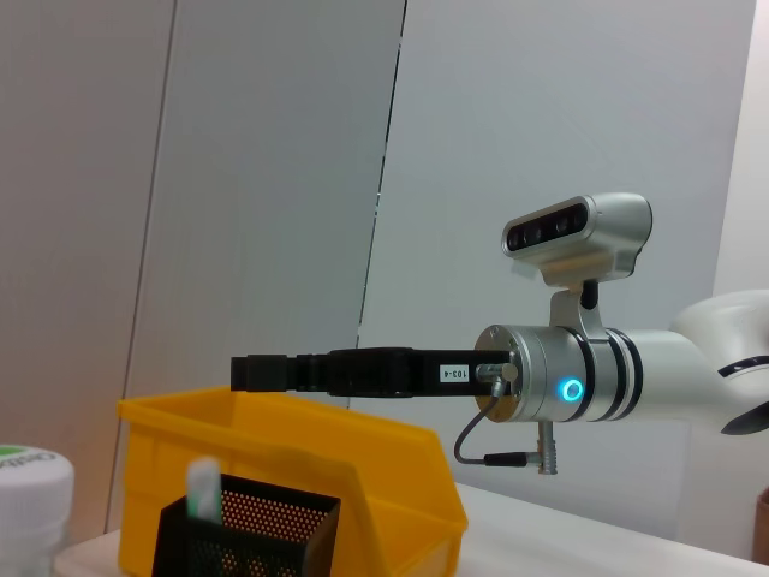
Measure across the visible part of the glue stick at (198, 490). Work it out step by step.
Real span ≈ 1.7 cm
Opposite edges: (186, 490), (221, 490)
Apparent span = 221 − 186 = 35 px
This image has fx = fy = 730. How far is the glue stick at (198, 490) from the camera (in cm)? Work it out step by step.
Distance = focal length × real span / apparent span = 730 × 1.7 / 35 = 35.5 cm
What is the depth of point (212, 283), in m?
0.666
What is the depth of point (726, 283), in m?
2.802
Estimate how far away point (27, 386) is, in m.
0.501
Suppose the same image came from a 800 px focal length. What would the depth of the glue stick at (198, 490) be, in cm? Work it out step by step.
Distance = focal length × real span / apparent span = 800 × 1.7 / 35 = 38.9 cm
